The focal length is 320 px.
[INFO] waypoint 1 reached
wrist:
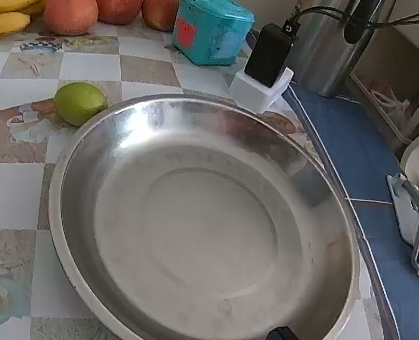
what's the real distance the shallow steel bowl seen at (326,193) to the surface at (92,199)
About 19.6 cm apart.
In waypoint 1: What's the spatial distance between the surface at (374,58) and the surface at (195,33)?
Close to 47.5 cm.
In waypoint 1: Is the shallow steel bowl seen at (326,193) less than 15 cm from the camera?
no
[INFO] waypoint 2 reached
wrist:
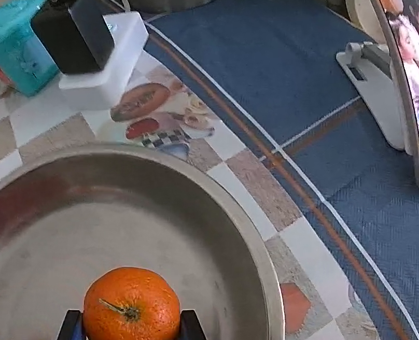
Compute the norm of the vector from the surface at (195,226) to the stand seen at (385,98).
About 19.5 cm, straight-line.
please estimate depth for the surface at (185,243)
18.5 cm or so.
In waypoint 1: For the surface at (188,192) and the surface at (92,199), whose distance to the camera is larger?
The surface at (188,192) is the farther one.
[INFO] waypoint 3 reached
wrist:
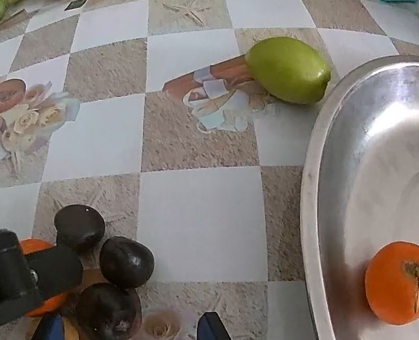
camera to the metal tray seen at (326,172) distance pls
It's 13.9 cm away.
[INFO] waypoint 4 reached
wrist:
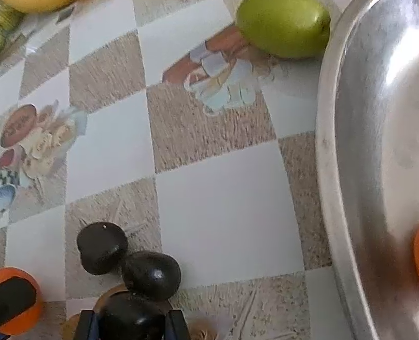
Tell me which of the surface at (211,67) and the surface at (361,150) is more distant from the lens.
The surface at (211,67) is further.
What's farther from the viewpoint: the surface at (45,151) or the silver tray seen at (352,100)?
the surface at (45,151)
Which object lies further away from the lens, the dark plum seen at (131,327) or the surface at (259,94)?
It's the surface at (259,94).
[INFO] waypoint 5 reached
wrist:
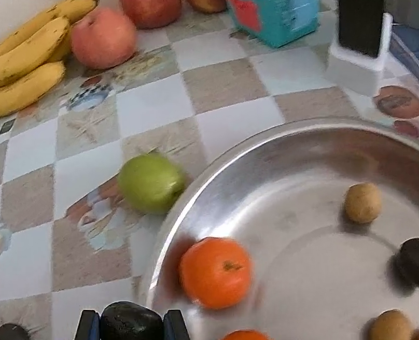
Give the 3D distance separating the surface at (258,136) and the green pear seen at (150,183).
~7.4 cm
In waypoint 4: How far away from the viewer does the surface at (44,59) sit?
Approximately 25.8 cm.
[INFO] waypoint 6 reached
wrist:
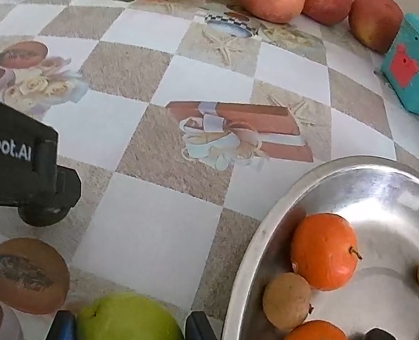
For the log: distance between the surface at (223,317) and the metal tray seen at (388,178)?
13.6 cm
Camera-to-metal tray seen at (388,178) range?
I'd say 18.5 cm.
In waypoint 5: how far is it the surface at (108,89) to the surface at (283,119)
~17.3 cm
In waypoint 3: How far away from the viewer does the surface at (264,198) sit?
Roughly 16.3 cm.
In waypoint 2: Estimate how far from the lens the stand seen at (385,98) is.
It's 23.7 cm away.
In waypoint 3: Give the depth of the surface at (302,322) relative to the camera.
Roughly 13.1 cm.
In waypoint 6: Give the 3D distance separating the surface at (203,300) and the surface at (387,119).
About 23.9 cm, straight-line.
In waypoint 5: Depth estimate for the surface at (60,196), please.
It's about 24.4 cm away.
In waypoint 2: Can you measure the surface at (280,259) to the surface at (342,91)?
My estimate is 15.5 cm.
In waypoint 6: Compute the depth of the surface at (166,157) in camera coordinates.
19.2 cm or so.
